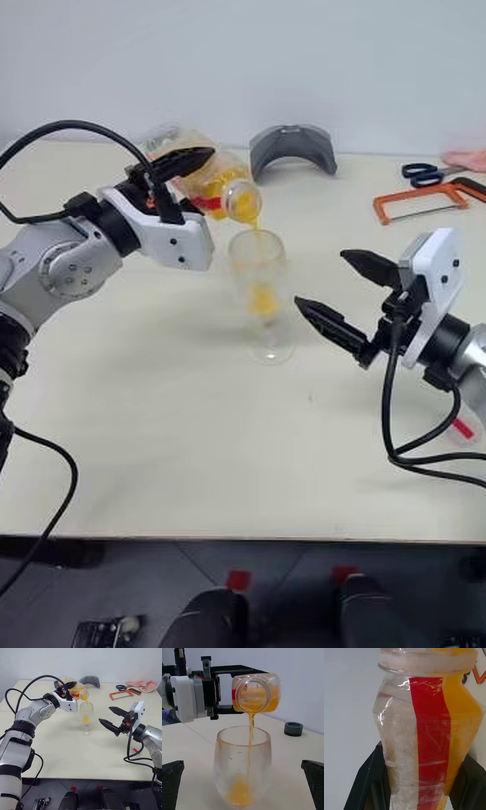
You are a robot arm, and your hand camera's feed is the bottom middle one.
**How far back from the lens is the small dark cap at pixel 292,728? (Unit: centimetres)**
57.7 cm

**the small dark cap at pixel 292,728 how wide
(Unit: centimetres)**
5.8 cm

